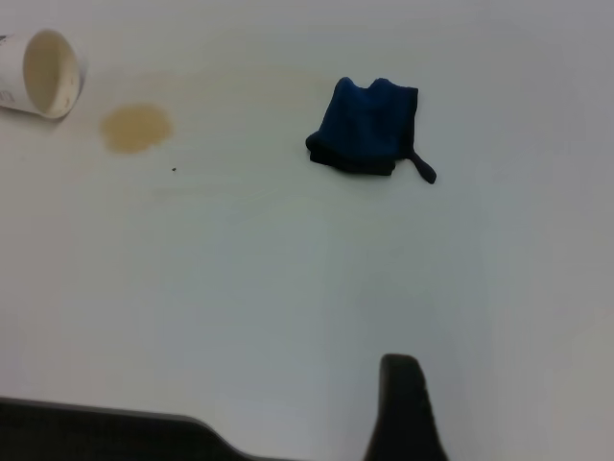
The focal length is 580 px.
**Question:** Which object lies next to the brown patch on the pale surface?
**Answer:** The white cup.

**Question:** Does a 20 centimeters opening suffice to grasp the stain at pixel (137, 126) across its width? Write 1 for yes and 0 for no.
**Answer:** 1

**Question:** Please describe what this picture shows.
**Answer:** The picture shows a pale surface with a white cup lying on its side, a brown spill near its opening and a crumpled dark blue cloth, with dark gripper parts visible at the lower edge.

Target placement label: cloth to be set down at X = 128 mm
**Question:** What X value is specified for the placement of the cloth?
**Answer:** 128 mm

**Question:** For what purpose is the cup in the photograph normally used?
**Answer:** It is normally used for holding a beverage to drink.

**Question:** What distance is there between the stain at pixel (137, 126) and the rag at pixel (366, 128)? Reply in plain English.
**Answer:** I'd say 24.4 centimeters.

